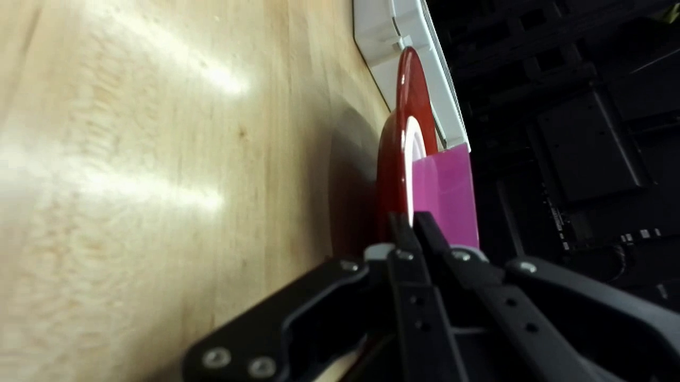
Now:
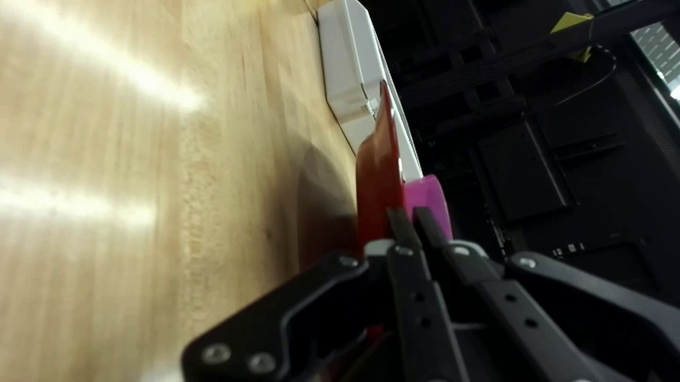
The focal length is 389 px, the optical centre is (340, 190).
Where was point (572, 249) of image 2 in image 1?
[646, 235]
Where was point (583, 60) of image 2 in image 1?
[669, 21]
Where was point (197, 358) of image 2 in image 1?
on the gripper
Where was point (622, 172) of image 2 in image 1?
out of view
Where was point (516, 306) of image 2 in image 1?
on the gripper
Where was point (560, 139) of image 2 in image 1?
[635, 111]
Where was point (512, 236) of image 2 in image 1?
[572, 219]
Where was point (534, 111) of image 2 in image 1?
[605, 80]
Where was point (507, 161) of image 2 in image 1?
[570, 136]
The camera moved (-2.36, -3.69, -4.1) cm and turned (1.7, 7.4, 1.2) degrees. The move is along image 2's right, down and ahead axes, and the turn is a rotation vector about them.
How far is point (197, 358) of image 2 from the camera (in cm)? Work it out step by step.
In image 1: it moves with the camera, so can't triangulate
Depth ≈ 7.9 cm
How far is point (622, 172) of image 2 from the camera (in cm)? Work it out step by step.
In image 1: out of view, so can't triangulate
Depth ≈ 101.3 cm
